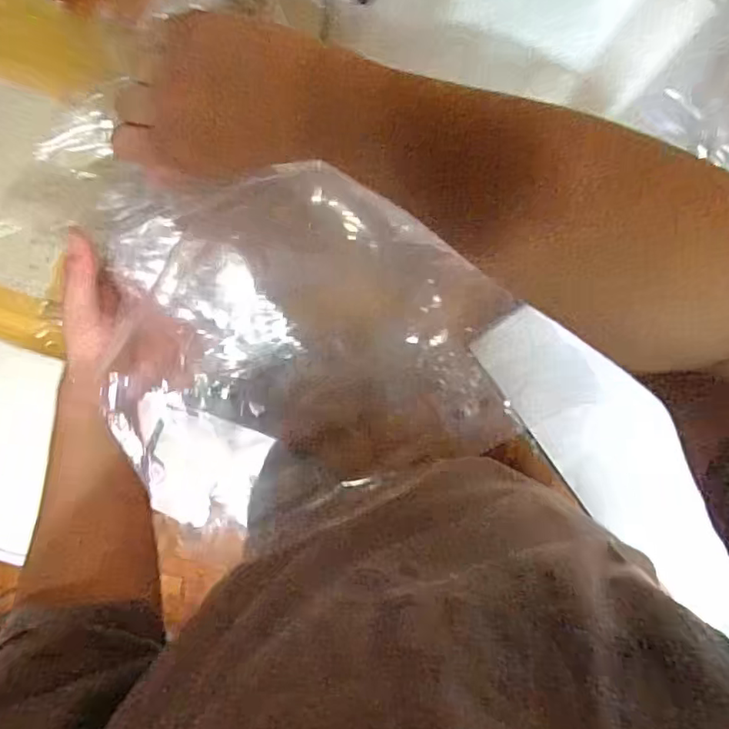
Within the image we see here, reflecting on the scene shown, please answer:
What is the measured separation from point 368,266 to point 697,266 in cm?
29.1

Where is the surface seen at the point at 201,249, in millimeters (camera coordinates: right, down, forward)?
(-125, -89, 434)

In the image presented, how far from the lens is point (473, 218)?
0.279 metres

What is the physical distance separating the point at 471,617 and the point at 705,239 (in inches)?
6.89

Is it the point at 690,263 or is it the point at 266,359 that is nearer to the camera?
the point at 690,263

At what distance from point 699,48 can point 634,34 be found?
0.055m

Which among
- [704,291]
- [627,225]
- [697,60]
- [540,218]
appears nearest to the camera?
[704,291]

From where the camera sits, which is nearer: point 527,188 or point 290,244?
point 527,188

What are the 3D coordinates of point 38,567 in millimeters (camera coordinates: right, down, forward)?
(-219, 136, 382)

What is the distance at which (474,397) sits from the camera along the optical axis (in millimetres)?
487

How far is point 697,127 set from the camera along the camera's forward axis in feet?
1.465

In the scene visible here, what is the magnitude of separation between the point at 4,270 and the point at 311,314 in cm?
25.2

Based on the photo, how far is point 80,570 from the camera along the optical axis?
1.292ft

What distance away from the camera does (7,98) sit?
0.431 m

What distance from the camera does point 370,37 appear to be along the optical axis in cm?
40.2

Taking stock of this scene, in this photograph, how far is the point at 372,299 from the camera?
0.480 metres

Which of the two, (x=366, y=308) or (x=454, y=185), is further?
(x=366, y=308)

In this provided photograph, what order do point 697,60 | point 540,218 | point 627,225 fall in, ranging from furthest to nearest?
point 697,60 → point 540,218 → point 627,225

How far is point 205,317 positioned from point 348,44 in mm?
228

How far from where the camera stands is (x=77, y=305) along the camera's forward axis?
0.369 metres

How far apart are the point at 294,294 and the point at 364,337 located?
0.227 feet

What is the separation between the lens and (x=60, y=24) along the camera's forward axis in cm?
43.7

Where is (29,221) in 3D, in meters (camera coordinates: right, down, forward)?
(-0.272, -0.116, 0.449)
